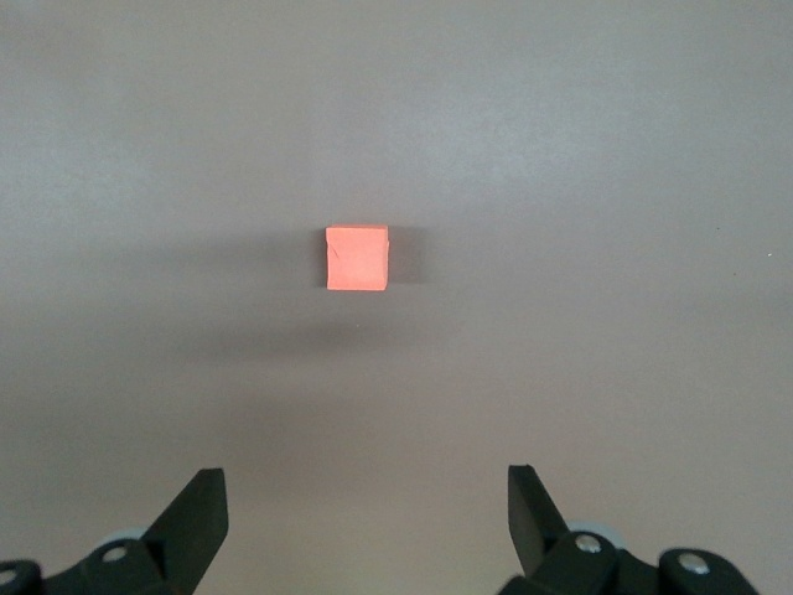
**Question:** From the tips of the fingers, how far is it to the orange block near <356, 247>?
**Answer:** approx 34.9 cm

